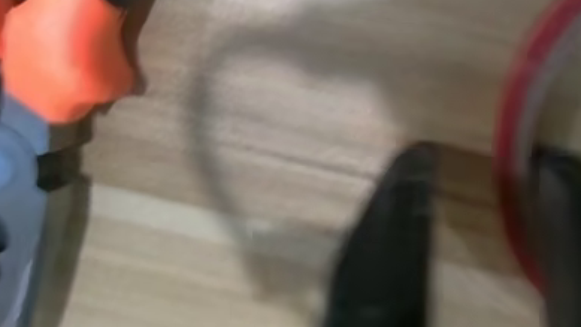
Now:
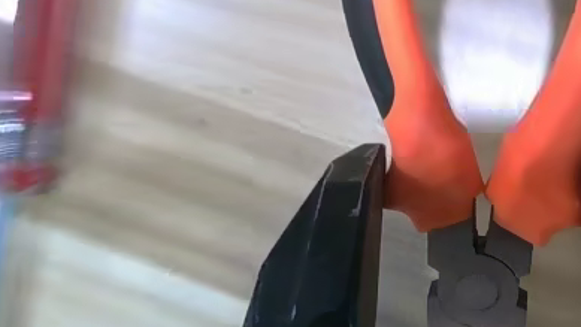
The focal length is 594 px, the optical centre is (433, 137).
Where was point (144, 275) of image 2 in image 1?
out of view
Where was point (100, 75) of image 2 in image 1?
out of view
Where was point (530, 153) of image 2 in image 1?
moved
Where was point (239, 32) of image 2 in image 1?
out of view
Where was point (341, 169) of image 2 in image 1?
on the gripper
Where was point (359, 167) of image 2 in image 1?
on the gripper
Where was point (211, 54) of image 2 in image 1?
out of view
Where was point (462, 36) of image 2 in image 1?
out of view
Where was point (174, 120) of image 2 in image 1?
out of view
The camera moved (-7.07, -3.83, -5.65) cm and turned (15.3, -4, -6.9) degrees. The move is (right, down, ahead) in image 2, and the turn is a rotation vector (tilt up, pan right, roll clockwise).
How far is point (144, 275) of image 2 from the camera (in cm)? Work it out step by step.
In image 1: out of view, so can't triangulate
Depth by eye ≈ 19.5 cm
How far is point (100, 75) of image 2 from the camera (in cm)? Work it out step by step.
In image 1: out of view, so can't triangulate
Depth by eye ≈ 20.2 cm
